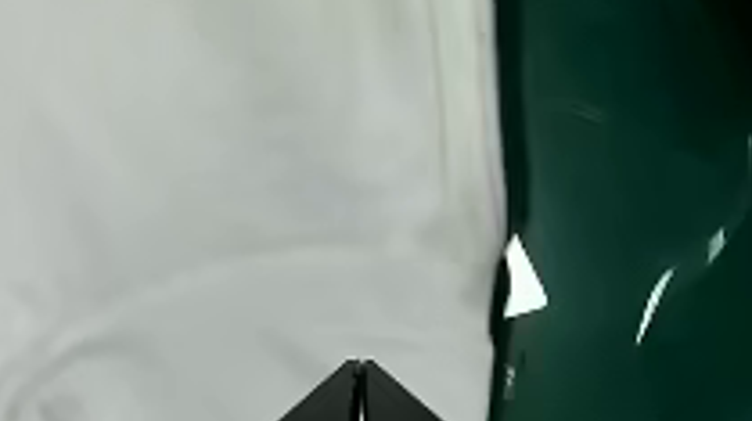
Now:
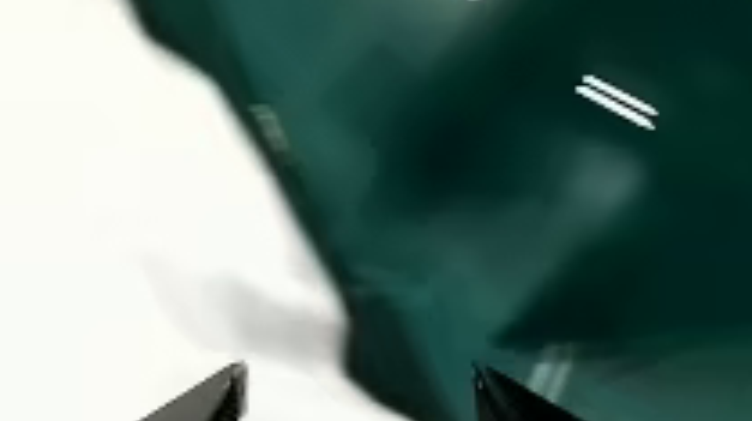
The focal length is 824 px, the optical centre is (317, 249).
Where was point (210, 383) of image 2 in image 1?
on the gripper
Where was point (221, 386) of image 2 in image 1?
on the gripper
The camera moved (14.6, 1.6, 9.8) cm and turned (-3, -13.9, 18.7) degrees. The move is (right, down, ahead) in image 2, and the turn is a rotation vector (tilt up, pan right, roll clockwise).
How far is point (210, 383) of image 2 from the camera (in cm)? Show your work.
Match in image 1: it moves with the camera, so can't triangulate
Depth by eye ≈ 15.3 cm
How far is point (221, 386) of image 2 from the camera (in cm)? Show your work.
Match in image 1: it moves with the camera, so can't triangulate
Depth by eye ≈ 15.1 cm
